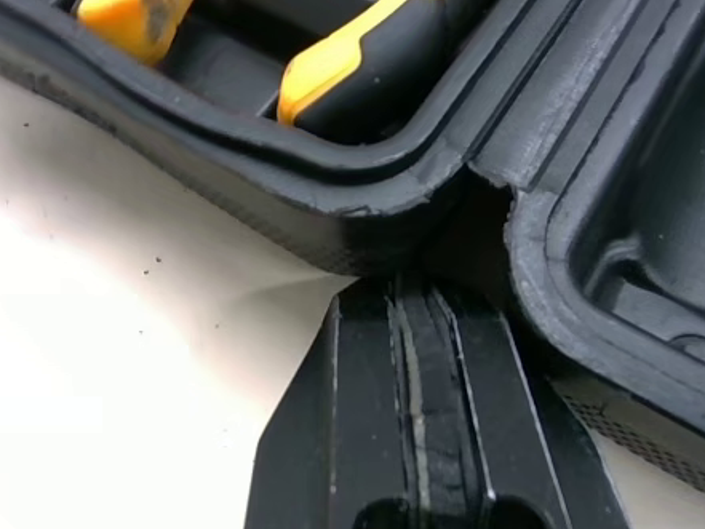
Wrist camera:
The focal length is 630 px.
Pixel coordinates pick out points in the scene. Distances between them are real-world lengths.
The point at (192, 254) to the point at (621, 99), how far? 77 millimeters
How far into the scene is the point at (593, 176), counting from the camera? 74 millimeters
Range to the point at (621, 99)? 80 millimeters
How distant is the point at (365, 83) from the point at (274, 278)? 42 millimeters
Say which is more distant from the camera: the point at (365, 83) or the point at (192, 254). the point at (192, 254)
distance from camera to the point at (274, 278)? 113 millimeters
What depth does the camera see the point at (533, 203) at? 72 millimeters
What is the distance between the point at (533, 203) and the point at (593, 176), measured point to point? 9 millimeters
